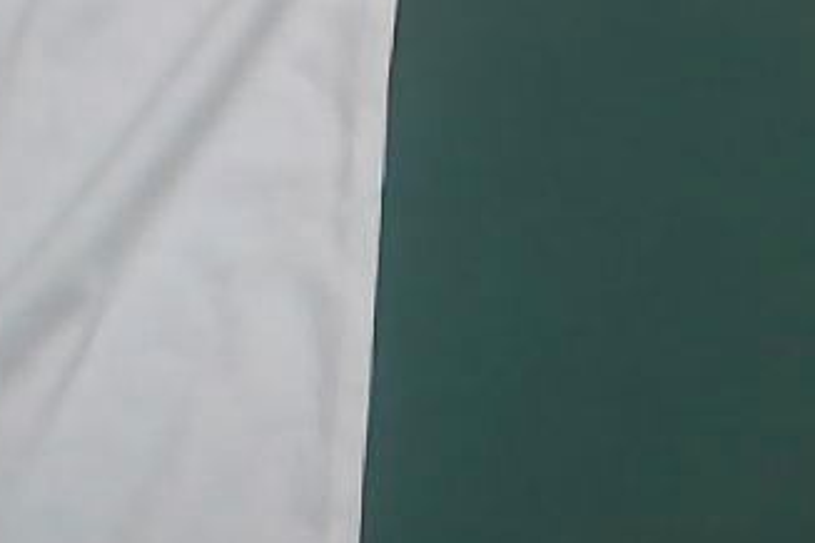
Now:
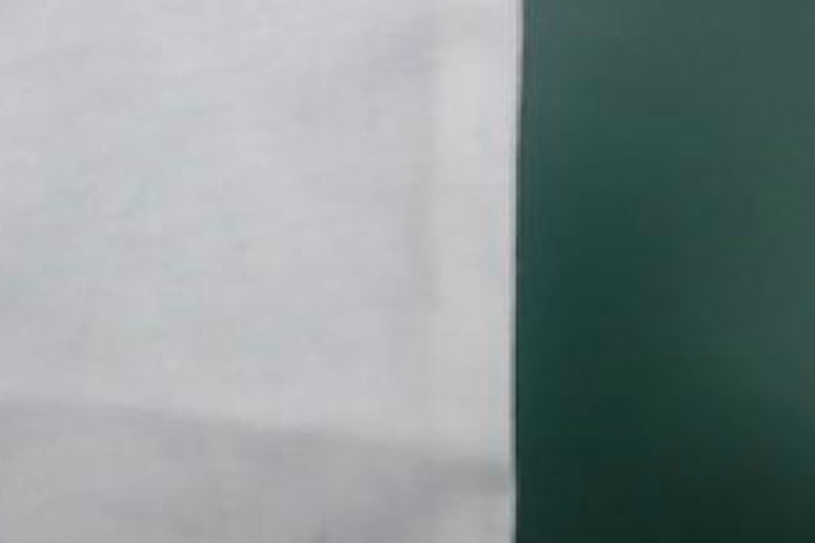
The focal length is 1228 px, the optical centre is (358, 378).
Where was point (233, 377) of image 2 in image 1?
out of view
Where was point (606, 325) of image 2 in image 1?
out of view
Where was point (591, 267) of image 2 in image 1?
out of view
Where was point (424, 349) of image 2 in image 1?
out of view
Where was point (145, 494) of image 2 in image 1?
out of view
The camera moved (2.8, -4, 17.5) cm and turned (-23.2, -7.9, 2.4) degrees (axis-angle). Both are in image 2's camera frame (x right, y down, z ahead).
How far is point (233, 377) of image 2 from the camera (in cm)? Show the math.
In image 1: out of view, so can't triangulate
Depth ≈ 14.5 cm
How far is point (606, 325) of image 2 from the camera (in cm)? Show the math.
In image 1: out of view, so can't triangulate
Depth ≈ 14.0 cm
